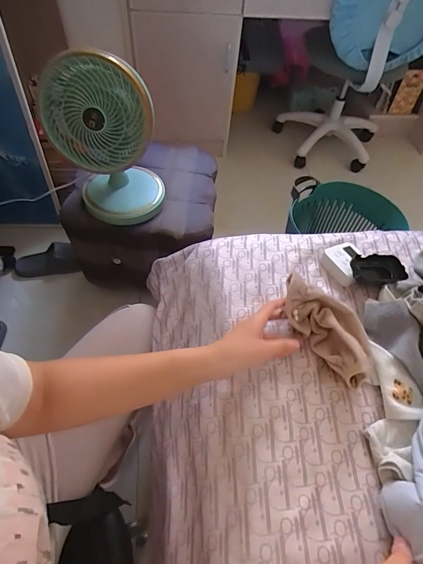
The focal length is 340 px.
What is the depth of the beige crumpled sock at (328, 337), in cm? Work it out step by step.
Endpoints: (287, 285), (373, 370)
Real span ≈ 17.5 cm
Span in pixels = √((373 − 287)² + (370 − 285)²) = 121 px
Distance from the camera = focal length × real span ÷ span in pixels = 340 × 17.5 ÷ 121 = 49.2 cm
